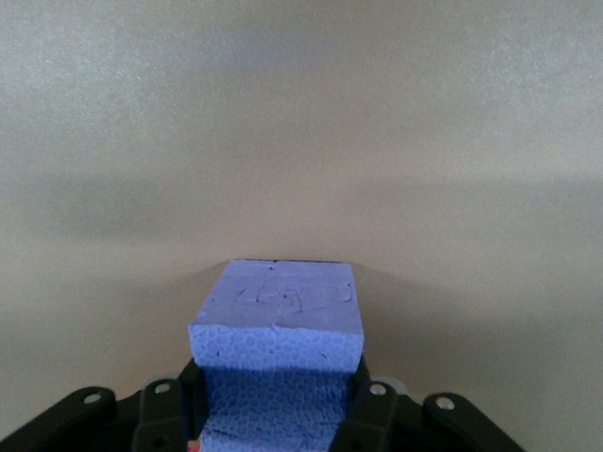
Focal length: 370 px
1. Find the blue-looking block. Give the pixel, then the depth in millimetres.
<278, 325>, 119 millimetres
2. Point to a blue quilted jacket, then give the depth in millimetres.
I don't see the blue quilted jacket anywhere in the frame.
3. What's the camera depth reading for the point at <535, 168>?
The distance from the camera to the point at <535, 168> is 162 millimetres.
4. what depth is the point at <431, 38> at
The scene depth at the point at <431, 38> is 150 millimetres.
